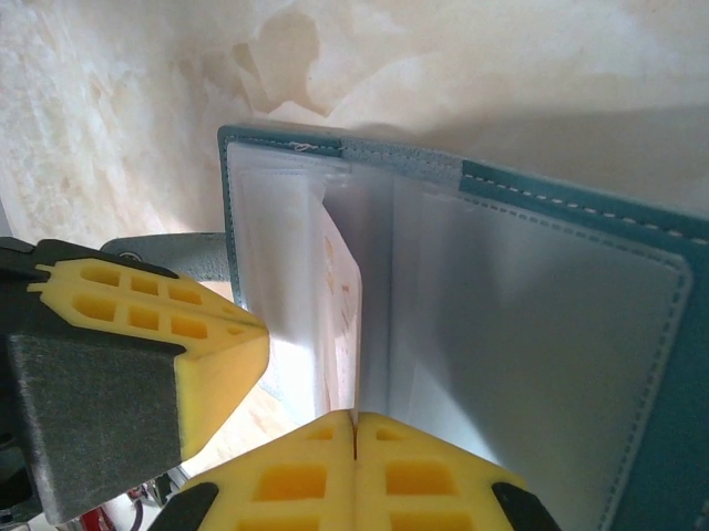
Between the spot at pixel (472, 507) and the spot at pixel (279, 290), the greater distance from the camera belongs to the spot at pixel (279, 290).
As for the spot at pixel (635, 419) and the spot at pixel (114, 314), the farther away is the spot at pixel (114, 314).
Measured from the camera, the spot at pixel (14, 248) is 11.7 centimeters away.
